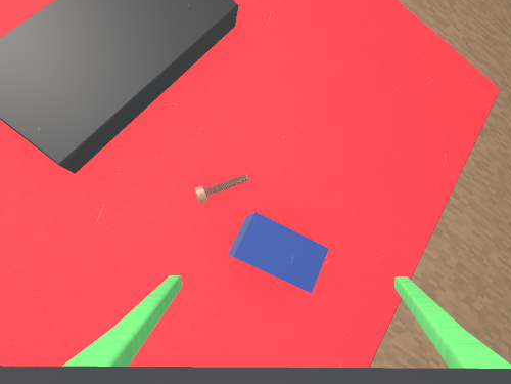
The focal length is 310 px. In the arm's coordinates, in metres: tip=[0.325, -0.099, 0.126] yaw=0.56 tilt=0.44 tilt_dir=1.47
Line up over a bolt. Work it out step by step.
Bolt: pixel (218, 187)
Spot straight below the gripper: (259, 268)
Gap right in the picture ≈ -0.026 m
Gap up in the picture ≈ 0.055 m
Picture right, in the arm's axes = (cos(yaw), sin(yaw)) = (cos(0.56), sin(0.56)) = (0.847, 0.531)
Picture up, in the arm's axes = (-sin(yaw), cos(yaw)) = (-0.531, 0.847)
Move = gap right × picture right + gap up × picture up = -0.026 × (0.847, 0.531) + 0.055 × (-0.531, 0.847) = (-0.051, 0.033) m
Goal = tip + move = (0.325, -0.099) + (-0.051, 0.033) = (0.274, -0.066) m
Length of the move = √((-0.051)² + 0.033²) = 0.061 m
Lined up to begin with (within 0.02 m)? 0.061 ≥ 0.02, so no
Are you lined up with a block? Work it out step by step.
Block: pixel (279, 251)
Spot straight below the gripper: (259, 268)
Gap right in the picture ≈ 0.012 m
Gap up in the picture ≈ 0.010 m
Picture right, in the arm's axes = (cos(yaw), sin(yaw)) = (cos(0.56), sin(0.56)) = (0.847, 0.531)
Picture up, in the arm's axes = (-sin(yaw), cos(yaw)) = (-0.531, 0.847)
Move = gap right × picture right + gap up × picture up = 0.012 × (0.847, 0.531) + 0.010 × (-0.531, 0.847) = (0.005, 0.015) m
Goal = tip + move = (0.325, -0.099) + (0.005, 0.015) = (0.330, -0.084) m
Length of the move = √(0.005² + 0.015²) = 0.016 m
Lined up (within 0.02 m)? 0.016 < 0.02, so yes
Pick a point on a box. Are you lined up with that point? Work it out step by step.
Box: pixel (108, 49)
Spot straight below the gripper: (259, 268)
Gap right in the picture ≈ -0.101 m
Gap up in the picture ≈ 0.141 m
Picture right, in the arm's axes = (cos(yaw), sin(yaw)) = (cos(0.56), sin(0.56)) = (0.847, 0.531)
Picture up, in the arm's axes = (-sin(yaw), cos(yaw)) = (-0.531, 0.847)
Move = gap right × picture right + gap up × picture up = -0.101 × (0.847, 0.531) + 0.141 × (-0.531, 0.847) = (-0.160, 0.066) m
Goal = tip + move = (0.325, -0.099) + (-0.160, 0.066) = (0.165, -0.033) m
Length of the move = √((-0.160)² + 0.066²) = 0.173 m
Lined up (within 0.02 m)? 0.173 ≥ 0.02, so no
